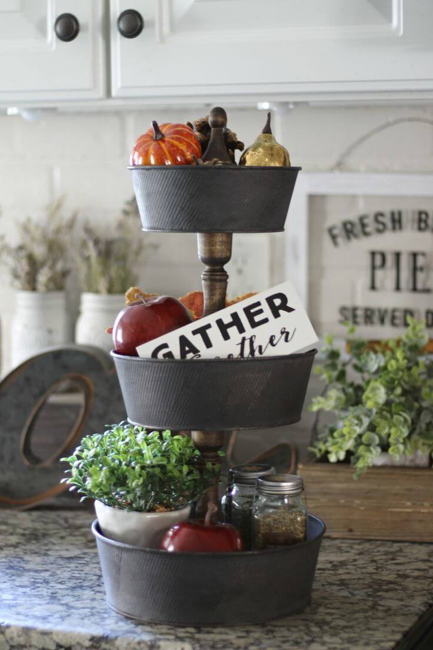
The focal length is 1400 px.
Operator: Held next to each other, which is bigger, the top tier metal bowl at (213, 198) or the white ceramic pot at (137, 524)? Answer in a sentence.
Robot: Of the two objects, the top tier metal bowl at (213, 198) and the white ceramic pot at (137, 524), the larger is the top tier metal bowl.
Operator: Which of the two, the middle tier metal bowl at (214, 391) or the bottom tier metal bowl at (209, 581), is bigger when measured along its longest axis? Answer in a sentence.
Robot: Of the middle tier metal bowl at (214, 391) and the bottom tier metal bowl at (209, 581), the bigger one in real life is the bottom tier metal bowl.
Operator: How far is the bottom tier metal bowl at (209, 581) to the white ceramic pot at (137, 524)? Answer in a sentence.
Robot: The direct distance between the bottom tier metal bowl at (209, 581) and the white ceramic pot at (137, 524) works out to 0.12 m.
Operator: How far is it from the middle tier metal bowl at (214, 391) over to the top tier metal bowl at (213, 198)? Answer in a sentence.
Robot: The real-world distance between the middle tier metal bowl at (214, 391) and the top tier metal bowl at (213, 198) is approximately 0.23 m.
